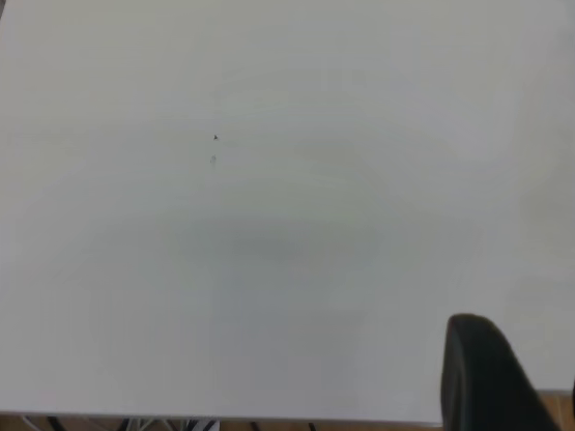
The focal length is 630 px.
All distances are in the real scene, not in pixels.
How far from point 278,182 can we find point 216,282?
0.10 m

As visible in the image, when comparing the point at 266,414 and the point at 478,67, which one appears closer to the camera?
the point at 266,414

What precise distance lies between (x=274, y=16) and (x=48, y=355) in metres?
0.36

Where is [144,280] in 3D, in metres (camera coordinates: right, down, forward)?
(-0.113, 0.051, 0.503)

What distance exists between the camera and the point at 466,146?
54.4 centimetres

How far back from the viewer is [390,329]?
479 mm

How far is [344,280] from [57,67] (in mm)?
333

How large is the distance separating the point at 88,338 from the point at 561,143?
0.42 metres

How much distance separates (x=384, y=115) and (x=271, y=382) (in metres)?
0.25

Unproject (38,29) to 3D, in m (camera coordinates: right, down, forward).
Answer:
(-0.237, -0.177, 0.613)

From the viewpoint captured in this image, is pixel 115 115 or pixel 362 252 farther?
pixel 115 115

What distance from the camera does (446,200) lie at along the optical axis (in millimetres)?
523

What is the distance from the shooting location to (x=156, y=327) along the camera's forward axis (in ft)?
1.59

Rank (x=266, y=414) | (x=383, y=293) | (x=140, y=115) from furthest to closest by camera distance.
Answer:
(x=140, y=115), (x=383, y=293), (x=266, y=414)

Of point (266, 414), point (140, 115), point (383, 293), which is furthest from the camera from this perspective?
point (140, 115)

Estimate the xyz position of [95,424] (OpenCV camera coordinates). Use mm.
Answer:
(-423, 462, 1419)

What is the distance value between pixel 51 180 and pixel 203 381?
21.8 centimetres

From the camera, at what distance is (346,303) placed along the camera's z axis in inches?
19.24

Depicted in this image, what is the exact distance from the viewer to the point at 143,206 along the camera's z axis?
530 millimetres

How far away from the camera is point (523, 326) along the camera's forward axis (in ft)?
1.56

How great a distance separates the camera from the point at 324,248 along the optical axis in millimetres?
509

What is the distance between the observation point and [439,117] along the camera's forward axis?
557mm
